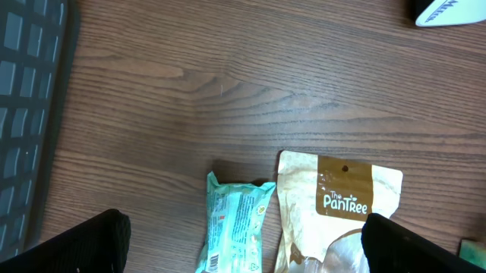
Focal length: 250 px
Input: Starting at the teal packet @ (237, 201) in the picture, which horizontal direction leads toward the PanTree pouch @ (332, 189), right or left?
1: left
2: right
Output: 2: right
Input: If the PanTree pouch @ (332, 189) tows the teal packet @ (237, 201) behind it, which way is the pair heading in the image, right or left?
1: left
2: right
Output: 2: right
